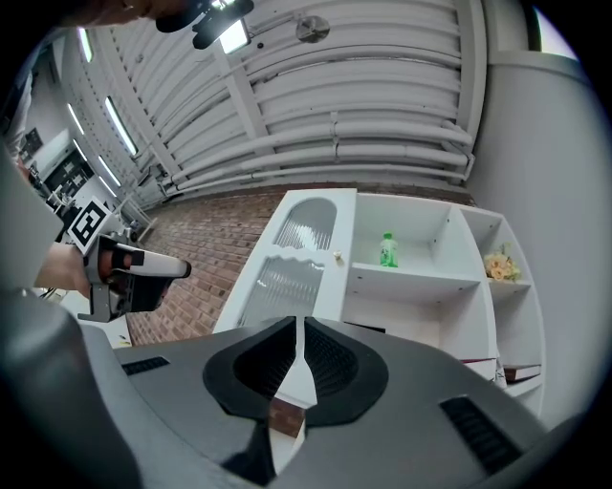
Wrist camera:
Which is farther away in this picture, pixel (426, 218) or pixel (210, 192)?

pixel (210, 192)

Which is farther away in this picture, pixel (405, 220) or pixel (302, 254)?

pixel (405, 220)

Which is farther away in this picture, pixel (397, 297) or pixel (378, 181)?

pixel (378, 181)

